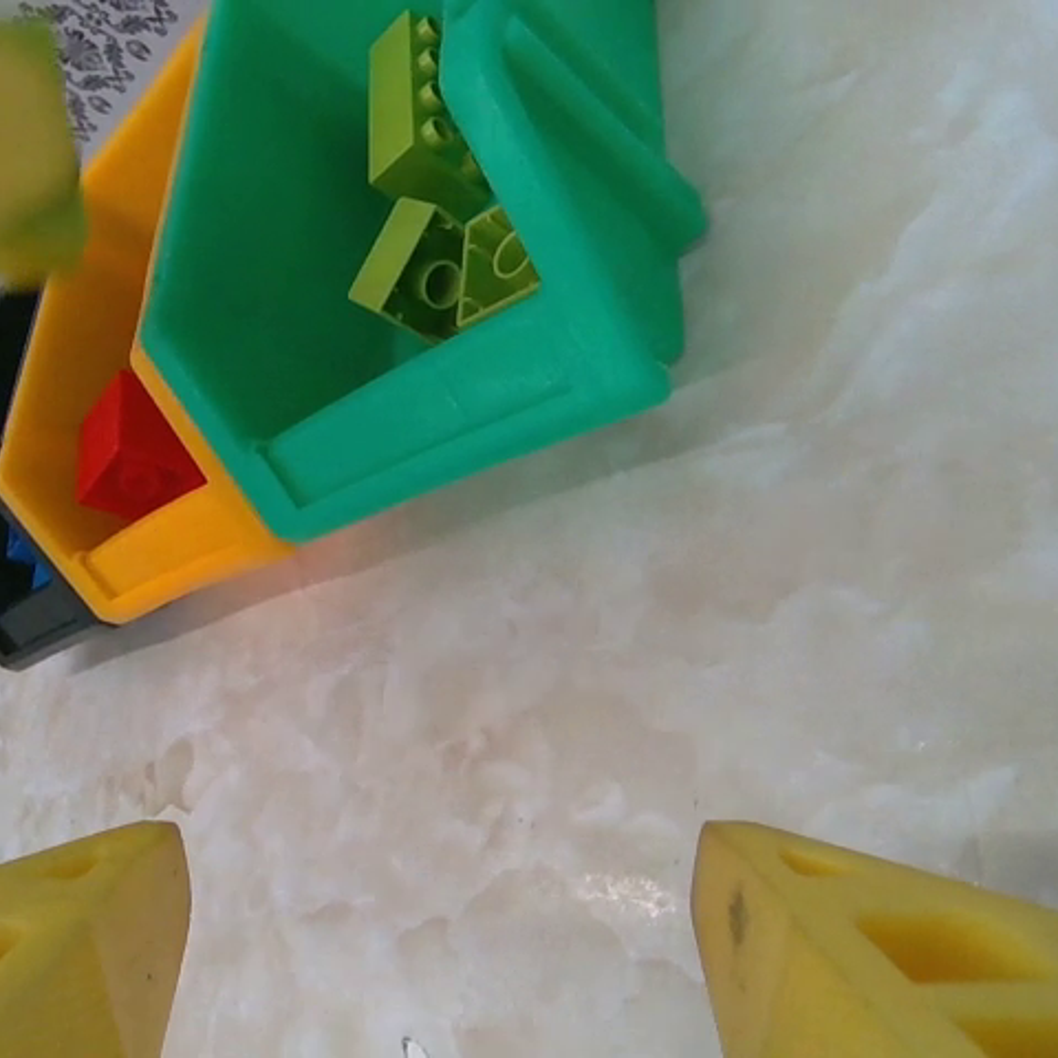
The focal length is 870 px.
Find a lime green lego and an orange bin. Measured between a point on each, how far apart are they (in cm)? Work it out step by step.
Lime green lego: at (408, 276), depth ≈ 23.2 cm
Orange bin: at (203, 538), depth ≈ 26.4 cm
Gap across the image ≈ 9.5 cm
Depth gap = 26.4 - 23.2 = 3.2 cm
Total distance = √(gap across the image² + depth gap²) = √(9.5² + 3.2²) = 10.0 cm
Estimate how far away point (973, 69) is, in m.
0.160
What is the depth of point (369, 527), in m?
0.267
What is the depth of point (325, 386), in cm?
24.9
